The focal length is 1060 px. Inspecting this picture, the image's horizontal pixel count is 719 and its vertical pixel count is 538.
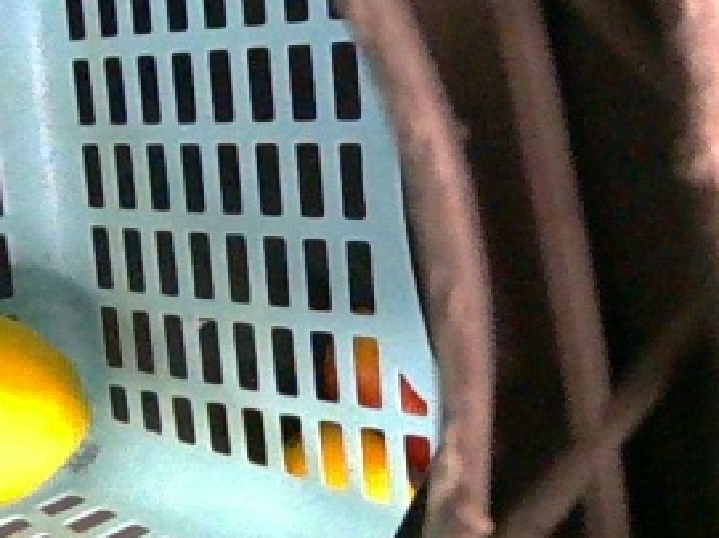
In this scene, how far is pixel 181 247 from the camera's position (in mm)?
314

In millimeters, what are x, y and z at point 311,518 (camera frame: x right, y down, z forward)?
(-13, 69, 301)

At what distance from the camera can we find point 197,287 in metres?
0.314

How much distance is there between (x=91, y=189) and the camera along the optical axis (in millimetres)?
334

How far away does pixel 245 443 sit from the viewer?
0.316 m

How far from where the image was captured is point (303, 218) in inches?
11.00

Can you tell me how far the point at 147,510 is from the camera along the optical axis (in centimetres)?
33.0

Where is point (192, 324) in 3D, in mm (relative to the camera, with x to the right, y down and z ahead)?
(-49, 16, 319)

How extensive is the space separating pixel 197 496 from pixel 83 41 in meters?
0.142

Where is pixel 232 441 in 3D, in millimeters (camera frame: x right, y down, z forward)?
(-37, 51, 319)

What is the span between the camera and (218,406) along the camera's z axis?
0.324m

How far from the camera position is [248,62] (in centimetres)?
28.1

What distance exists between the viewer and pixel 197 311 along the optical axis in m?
0.317
